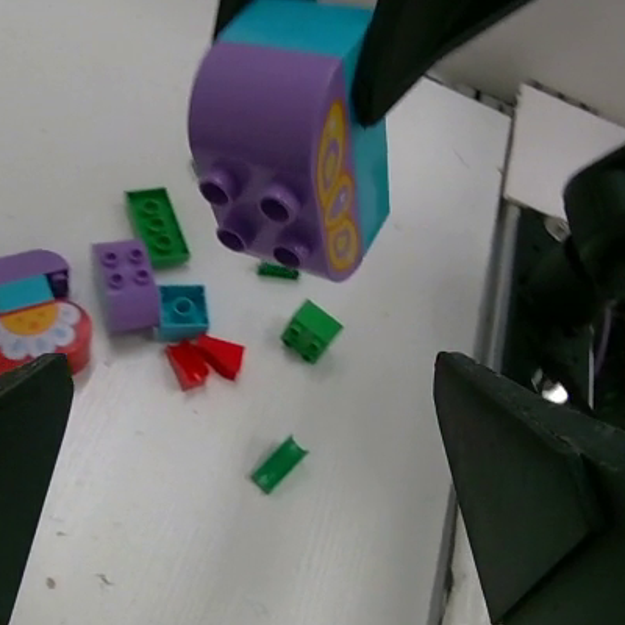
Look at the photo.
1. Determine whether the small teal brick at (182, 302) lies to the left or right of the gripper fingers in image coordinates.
left
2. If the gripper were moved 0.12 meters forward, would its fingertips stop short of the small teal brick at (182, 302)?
yes
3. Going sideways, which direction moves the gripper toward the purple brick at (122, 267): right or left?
left
